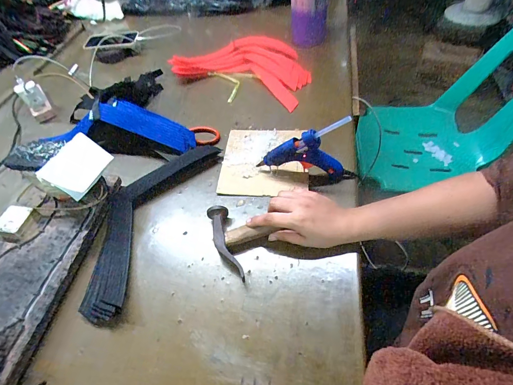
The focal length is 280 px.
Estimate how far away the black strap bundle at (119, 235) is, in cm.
46.8
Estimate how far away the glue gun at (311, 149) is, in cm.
45.8
